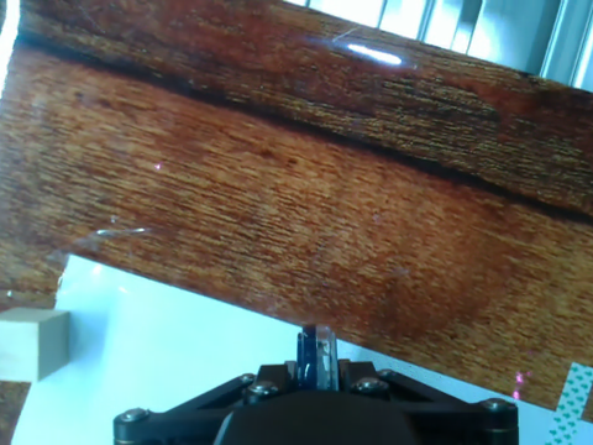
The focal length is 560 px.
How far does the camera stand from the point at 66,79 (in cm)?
30.4

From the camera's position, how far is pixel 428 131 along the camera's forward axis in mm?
286

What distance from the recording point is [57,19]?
0.303 meters

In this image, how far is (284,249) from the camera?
0.296 meters

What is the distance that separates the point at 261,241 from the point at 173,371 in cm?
8.4

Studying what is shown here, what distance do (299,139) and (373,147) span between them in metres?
0.039

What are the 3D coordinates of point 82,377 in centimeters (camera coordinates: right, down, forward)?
(-11.5, 8.4, 31.0)

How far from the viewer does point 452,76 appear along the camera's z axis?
283 millimetres

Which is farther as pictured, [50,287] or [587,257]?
[50,287]

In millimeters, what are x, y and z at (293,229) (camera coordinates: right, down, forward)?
(-2, 4, 295)

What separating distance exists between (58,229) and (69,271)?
2.3cm

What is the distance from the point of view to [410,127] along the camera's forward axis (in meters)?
0.286

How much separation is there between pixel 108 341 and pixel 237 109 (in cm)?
14.3

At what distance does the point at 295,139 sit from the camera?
29.3 cm

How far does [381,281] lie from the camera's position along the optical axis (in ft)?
0.956

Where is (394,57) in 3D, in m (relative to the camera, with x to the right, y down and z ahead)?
(0.051, -0.085, 0.285)

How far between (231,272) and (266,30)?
5.05 inches

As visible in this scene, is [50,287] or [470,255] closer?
[470,255]

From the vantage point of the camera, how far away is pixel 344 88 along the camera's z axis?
28.9 centimetres

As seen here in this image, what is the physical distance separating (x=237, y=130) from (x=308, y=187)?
0.048 metres
